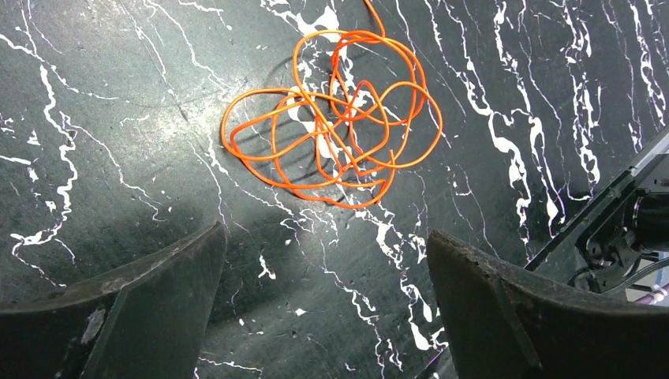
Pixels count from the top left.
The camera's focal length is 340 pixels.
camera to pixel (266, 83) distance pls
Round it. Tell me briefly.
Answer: 19 cm.
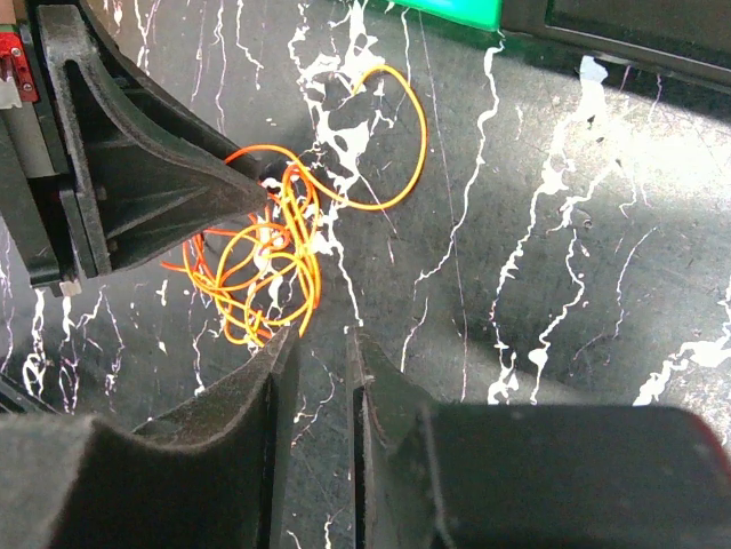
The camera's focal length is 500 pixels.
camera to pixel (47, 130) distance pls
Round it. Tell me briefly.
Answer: 14 cm.
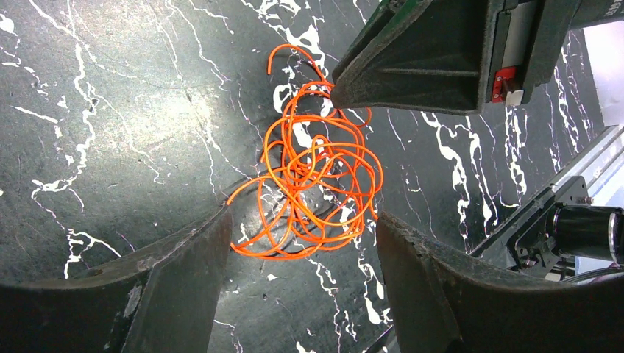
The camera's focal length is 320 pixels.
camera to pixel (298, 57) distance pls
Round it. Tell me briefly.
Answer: 23 cm.
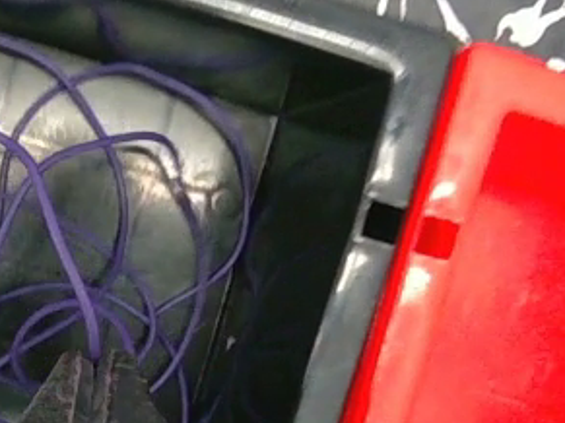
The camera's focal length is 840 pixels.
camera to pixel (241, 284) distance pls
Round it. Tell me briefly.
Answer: 22 cm.
